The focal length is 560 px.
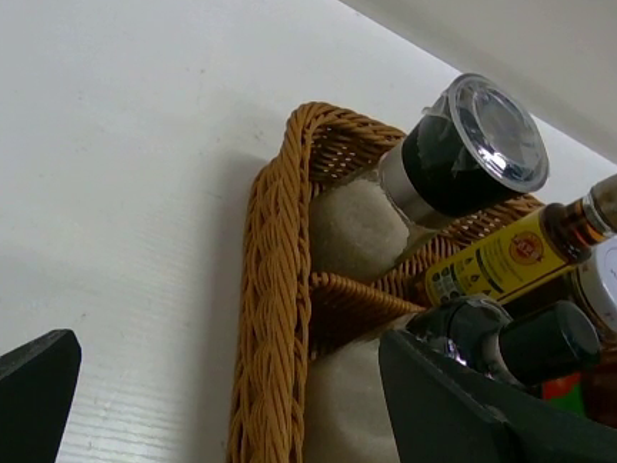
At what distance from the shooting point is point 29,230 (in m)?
0.259

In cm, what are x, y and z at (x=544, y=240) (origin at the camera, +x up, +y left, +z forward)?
(-0.6, -12.4, 31.1)

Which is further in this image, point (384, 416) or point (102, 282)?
point (102, 282)

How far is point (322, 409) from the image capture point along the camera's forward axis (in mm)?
251

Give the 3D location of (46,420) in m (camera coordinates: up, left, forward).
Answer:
(-0.043, 0.060, 0.119)

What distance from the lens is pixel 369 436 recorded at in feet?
0.774

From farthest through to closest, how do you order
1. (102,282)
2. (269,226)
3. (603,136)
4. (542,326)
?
(603,136) → (269,226) → (102,282) → (542,326)

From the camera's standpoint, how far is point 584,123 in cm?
70.8

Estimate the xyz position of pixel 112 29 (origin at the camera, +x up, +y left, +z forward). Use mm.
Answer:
(130, 127, 358)

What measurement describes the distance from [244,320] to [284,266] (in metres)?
0.048

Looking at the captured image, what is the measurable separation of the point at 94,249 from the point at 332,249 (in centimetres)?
13.0

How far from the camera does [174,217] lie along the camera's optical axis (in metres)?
0.313

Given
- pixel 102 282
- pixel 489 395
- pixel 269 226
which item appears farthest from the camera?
pixel 269 226

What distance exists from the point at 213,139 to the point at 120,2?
0.380 feet

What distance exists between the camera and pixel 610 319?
0.334 metres

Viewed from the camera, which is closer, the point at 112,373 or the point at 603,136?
the point at 112,373

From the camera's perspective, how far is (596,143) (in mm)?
741

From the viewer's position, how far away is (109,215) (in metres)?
0.290

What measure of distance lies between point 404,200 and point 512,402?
0.650 ft

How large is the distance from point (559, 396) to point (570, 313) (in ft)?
0.214

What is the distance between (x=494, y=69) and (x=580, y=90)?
107 mm

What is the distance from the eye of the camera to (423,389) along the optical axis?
0.114 metres

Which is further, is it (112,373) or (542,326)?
(112,373)
